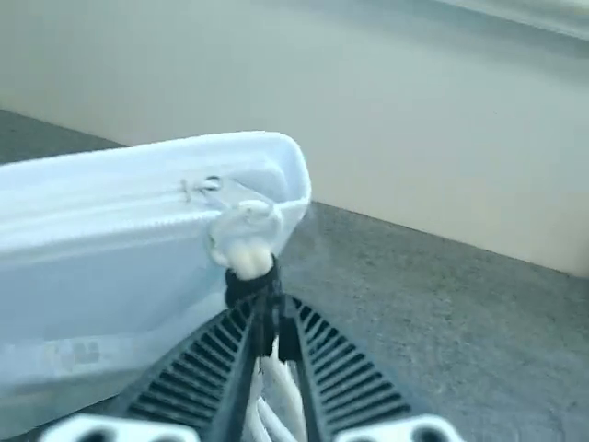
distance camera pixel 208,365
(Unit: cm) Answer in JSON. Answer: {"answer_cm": 9.1}
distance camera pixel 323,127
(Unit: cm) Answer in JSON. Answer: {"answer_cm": 45.7}
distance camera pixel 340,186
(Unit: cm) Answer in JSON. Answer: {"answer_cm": 48.2}
